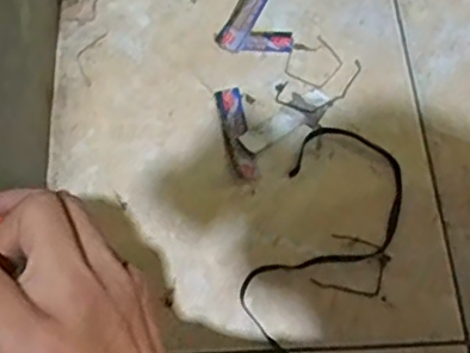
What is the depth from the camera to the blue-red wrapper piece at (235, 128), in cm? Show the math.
Edge pixels: (226, 88), (245, 179)
Real span parallel to the image plane ≈ 8.6 cm
Span in pixels = √((245 - 226)² + (179 - 88)²) = 93 px
Focal length ≈ 670 px
Distance from the camera = focal length × real span / span in pixels = 670 × 8.6 / 93 = 62.0 cm
